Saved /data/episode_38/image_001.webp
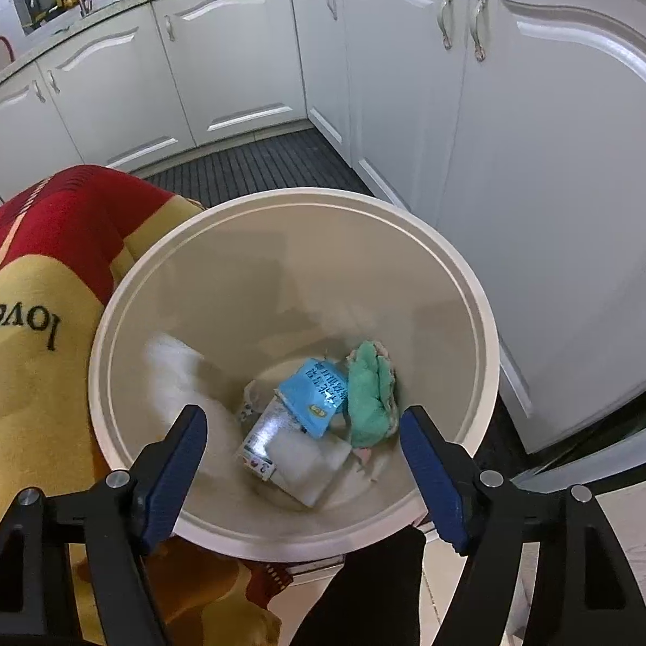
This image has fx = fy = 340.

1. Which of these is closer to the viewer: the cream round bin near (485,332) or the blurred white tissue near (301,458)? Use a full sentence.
Weighing the cream round bin near (485,332) against the blurred white tissue near (301,458) for camera distance, the nearer is the cream round bin.
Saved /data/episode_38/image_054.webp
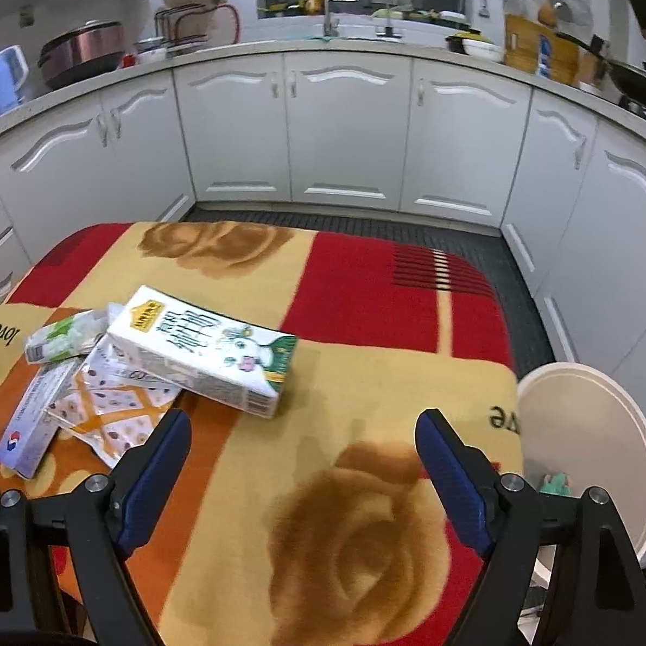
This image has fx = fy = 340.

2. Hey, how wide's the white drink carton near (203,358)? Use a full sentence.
A gripper closing on the white drink carton near (203,358) needs an opening of about 5.2 centimeters.
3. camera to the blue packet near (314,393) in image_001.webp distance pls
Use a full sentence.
Measured from the camera, the blue packet near (314,393) in image_001.webp is 37.1 centimeters away.
